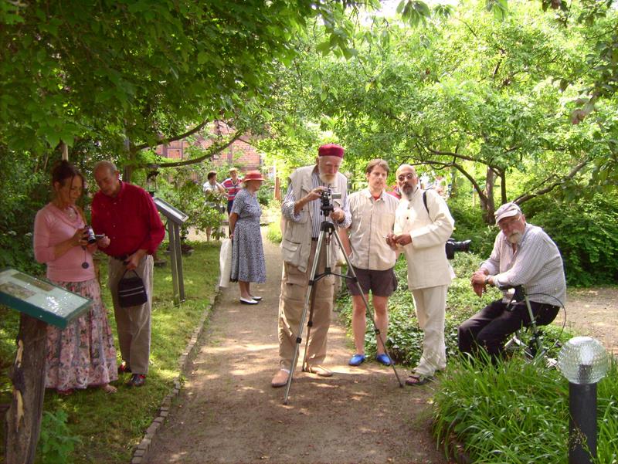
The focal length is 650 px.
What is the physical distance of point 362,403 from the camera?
545 cm

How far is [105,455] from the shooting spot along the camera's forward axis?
14.5ft

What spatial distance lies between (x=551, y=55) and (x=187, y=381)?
9711 mm

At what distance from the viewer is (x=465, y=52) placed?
12.8m

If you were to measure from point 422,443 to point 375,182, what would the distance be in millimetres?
2582

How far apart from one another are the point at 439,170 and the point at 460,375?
9.08 metres

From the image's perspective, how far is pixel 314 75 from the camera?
21.2 feet

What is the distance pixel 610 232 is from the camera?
1255cm

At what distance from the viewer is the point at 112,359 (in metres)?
5.51

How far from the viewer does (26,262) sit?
9641 millimetres

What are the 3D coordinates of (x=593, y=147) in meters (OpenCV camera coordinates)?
(4.55, -1.36, 10.34)

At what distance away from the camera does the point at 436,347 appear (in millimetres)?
5852

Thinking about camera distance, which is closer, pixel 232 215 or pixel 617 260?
pixel 232 215

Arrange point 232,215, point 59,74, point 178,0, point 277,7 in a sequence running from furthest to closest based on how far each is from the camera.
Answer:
1. point 232,215
2. point 59,74
3. point 277,7
4. point 178,0

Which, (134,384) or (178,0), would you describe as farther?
(134,384)

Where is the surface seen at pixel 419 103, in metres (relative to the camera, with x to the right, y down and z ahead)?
(1.87, -2.16, 10.91)

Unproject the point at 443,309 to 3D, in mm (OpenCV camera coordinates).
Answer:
(1212, 699, 5855)

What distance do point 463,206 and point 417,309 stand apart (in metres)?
9.89

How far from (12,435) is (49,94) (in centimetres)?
201

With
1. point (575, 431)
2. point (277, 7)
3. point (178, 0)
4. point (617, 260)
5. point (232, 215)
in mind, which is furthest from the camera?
point (617, 260)

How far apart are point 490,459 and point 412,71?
868 centimetres

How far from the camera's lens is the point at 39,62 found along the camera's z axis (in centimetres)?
380

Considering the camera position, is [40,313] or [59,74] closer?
[40,313]
